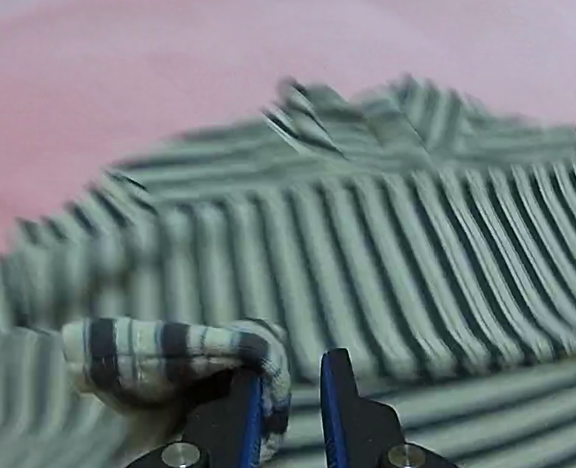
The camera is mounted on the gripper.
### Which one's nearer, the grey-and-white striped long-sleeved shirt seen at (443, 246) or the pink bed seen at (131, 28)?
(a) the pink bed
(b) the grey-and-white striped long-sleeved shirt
(b)

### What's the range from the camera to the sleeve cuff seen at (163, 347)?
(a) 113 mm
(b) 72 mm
(a)

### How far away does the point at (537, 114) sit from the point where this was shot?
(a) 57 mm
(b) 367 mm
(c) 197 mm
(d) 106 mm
(b)

